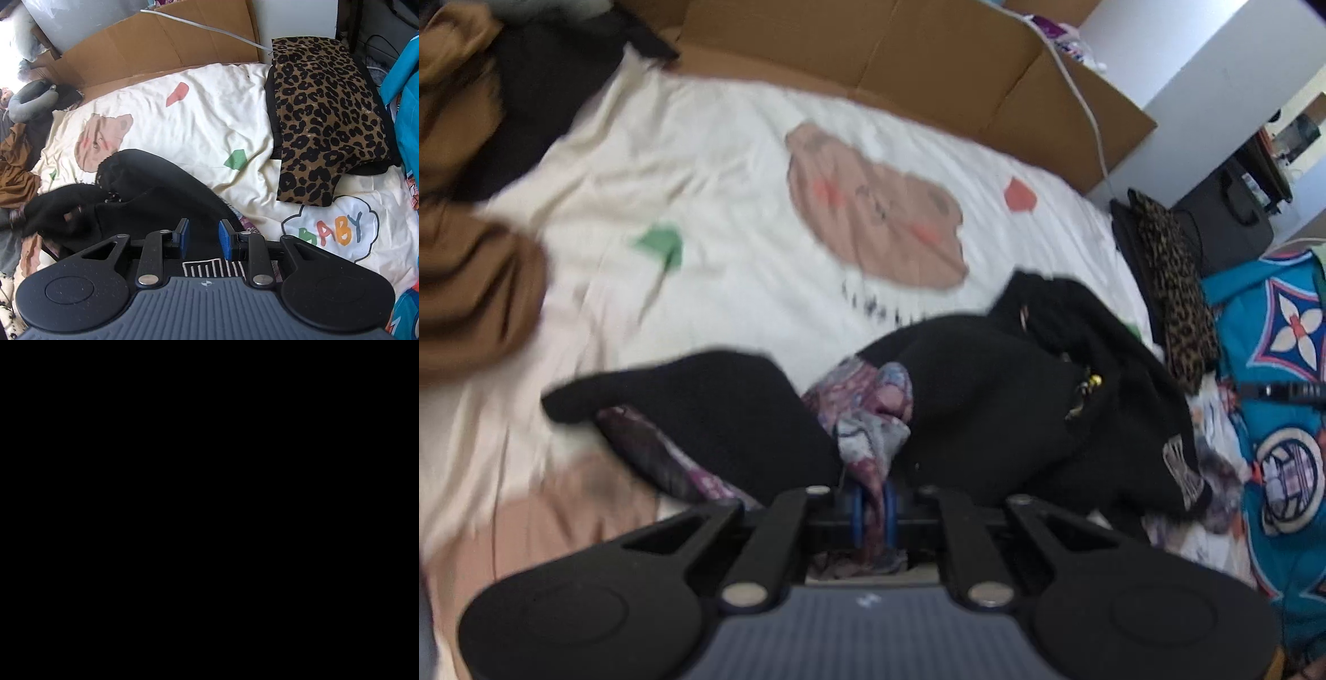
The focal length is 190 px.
Query: Let me know the depth of the surface at 308,51. Answer in cm.
Result: ~29.2 cm.
Query: Depth to the surface at 274,148, please. Answer in cm.
Result: ~31.7 cm.
Query: Camera-wise, the surface at 274,178 or the surface at 43,191, which is closer?
Result: The surface at 274,178.
Query: Is the surface at 64,46 nearer the camera than the surface at 360,257, or is it the reverse?
Result: The surface at 360,257.
Query: depth from camera for the surface at 113,312
Answer in cm.
Result: ~3.9 cm.
Query: How distant is the surface at 360,257 from the surface at 113,312 (cm)?
Result: ~32.8 cm.
Query: Please estimate how far the surface at 274,148 lies from the surface at 64,46. Answer in cm.
Result: ~84.5 cm.
Query: How far is the surface at 308,51 from the surface at 274,178 (cm)?
Result: ~27.3 cm.
